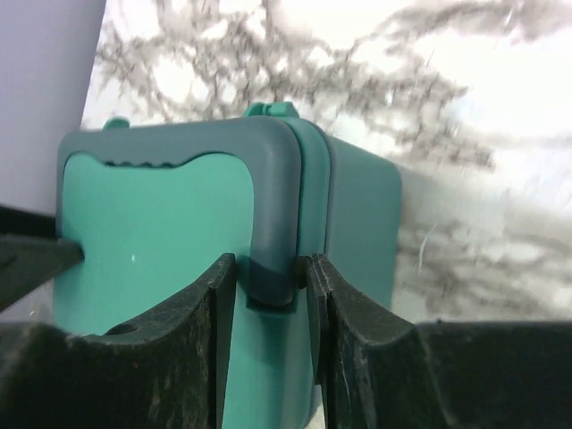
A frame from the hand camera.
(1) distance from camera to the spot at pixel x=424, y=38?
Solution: 0.251 metres
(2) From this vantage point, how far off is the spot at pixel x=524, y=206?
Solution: 0.219 metres
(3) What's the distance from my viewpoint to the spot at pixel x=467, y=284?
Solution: 0.238 metres
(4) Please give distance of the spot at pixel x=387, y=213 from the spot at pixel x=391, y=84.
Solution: 0.104 metres
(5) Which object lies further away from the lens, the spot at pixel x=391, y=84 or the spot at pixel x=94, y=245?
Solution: The spot at pixel x=391, y=84
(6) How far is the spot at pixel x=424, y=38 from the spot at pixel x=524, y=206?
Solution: 0.136 metres
